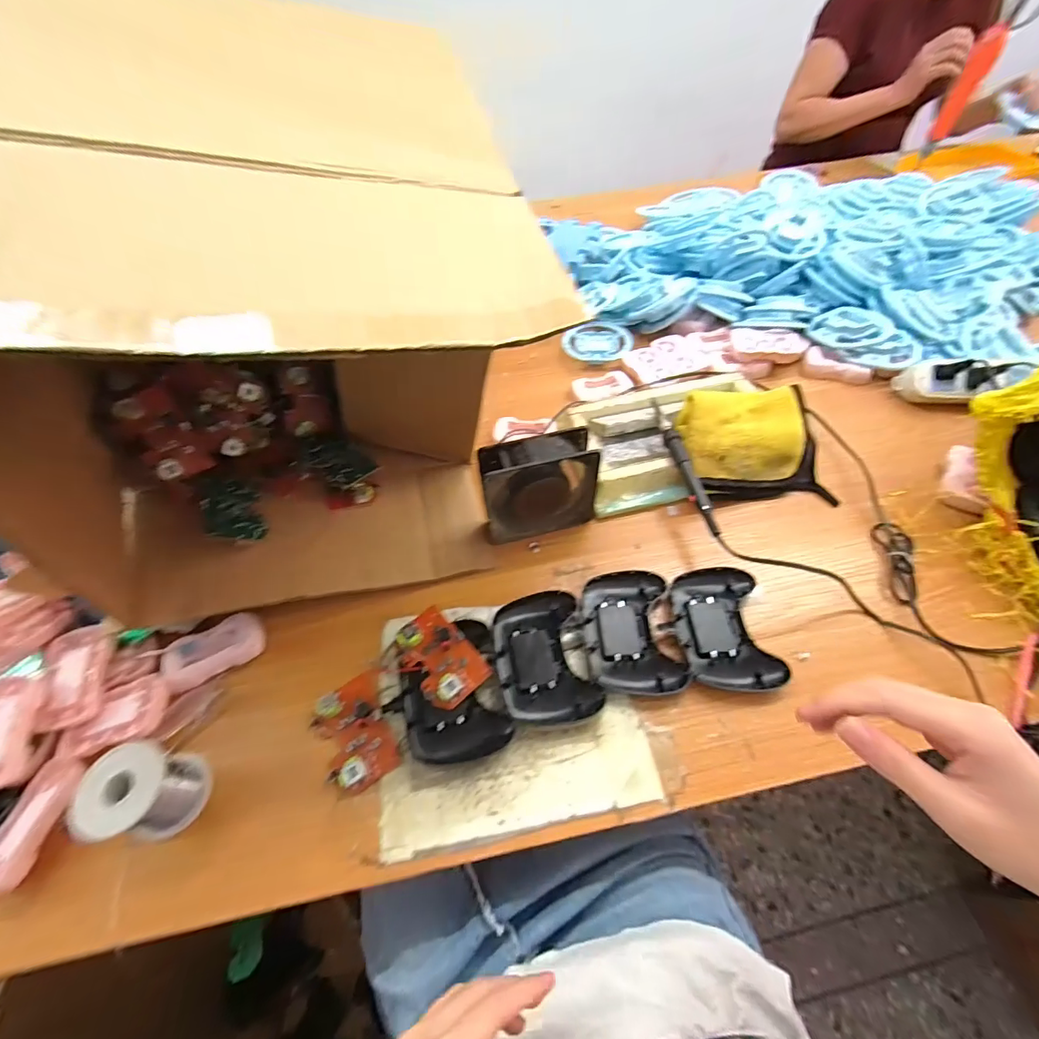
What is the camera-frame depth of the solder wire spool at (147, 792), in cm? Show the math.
Edges: (71, 797), (212, 789)
Actual size parallel to the image plane: about 11.2 cm
Size in pixels = sqrt((212 - 71)^2 + (797 - 789)^2) = 141 px
Focal length: about 450 px
Distance = focal length * actual size / size in pixels = 450 * 11.2 / 141 = 35.7 cm
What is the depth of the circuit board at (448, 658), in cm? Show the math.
Edges: (405, 625), (473, 694)
Actual size parallel to the image plane: about 9.0 cm
Size in pixels = sqrt((473 - 405)^2 + (694 - 625)^2) = 97 px
Distance = focal length * actual size / size in pixels = 450 * 9.0 / 97 = 41.8 cm
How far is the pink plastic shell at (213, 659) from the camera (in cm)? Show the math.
Edges: (161, 676), (263, 627)
Actual size parallel to the image plane: about 11.3 cm
Size in pixels = sqrt((263 - 161)^2 + (676 - 627)^2) = 113 px
Distance = focal length * actual size / size in pixels = 450 * 11.3 / 113 = 45.0 cm
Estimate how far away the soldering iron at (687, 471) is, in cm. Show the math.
Edges: (654, 403), (719, 540)
Actual size parallel to the image plane: about 17.5 cm
Size in pixels = sqrt((719 - 654)^2 + (540 - 403)^2) = 152 px
Distance = focal length * actual size / size in pixels = 450 * 17.5 / 152 = 51.8 cm
